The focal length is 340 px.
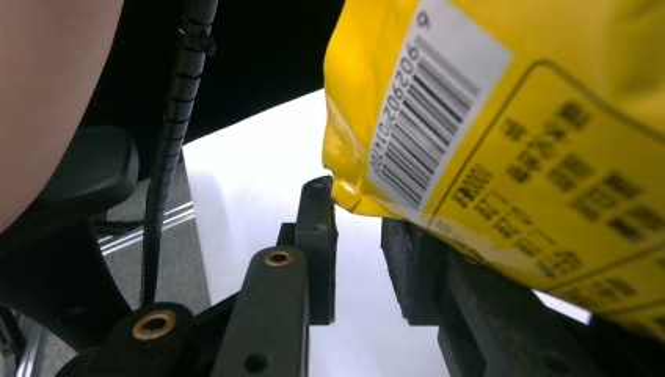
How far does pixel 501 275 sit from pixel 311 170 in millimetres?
246

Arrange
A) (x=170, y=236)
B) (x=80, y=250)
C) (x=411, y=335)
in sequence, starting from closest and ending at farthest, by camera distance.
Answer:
(x=411, y=335) → (x=80, y=250) → (x=170, y=236)

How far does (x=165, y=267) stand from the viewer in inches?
42.83

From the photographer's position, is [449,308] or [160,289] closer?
[449,308]

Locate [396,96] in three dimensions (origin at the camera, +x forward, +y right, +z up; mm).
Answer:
(60, 11, 16)

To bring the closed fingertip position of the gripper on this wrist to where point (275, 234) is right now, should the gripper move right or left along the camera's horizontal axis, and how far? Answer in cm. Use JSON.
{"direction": "left", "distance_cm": 5.3}

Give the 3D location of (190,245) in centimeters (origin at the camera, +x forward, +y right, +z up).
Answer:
(112.4, -46.7, -19.0)

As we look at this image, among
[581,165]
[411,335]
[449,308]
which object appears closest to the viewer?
[581,165]

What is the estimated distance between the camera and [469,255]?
71mm

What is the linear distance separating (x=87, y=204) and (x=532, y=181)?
0.237 m

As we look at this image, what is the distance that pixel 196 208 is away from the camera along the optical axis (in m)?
0.304

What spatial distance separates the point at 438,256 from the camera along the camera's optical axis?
0.081m

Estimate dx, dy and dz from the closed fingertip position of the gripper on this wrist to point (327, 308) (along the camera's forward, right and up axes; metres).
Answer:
(-0.026, -0.010, -0.024)

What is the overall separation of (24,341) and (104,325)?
3.819 ft

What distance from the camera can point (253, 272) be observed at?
0.227ft

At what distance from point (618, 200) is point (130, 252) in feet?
4.259

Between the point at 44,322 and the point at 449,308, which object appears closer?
the point at 449,308

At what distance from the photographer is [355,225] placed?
0.856ft

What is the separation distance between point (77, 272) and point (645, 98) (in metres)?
0.357

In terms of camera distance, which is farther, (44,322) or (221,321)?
(44,322)

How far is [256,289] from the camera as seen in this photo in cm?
6.4

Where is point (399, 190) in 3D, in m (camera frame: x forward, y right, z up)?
(0.073, 0.014, -0.001)

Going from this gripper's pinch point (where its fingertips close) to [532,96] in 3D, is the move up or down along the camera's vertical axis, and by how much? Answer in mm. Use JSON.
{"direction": "up", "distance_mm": 21}

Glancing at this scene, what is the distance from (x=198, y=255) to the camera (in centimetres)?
109.3

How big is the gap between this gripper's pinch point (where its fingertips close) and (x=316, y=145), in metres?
0.220

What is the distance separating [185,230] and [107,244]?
0.273 meters

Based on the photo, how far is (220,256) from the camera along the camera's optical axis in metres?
0.266
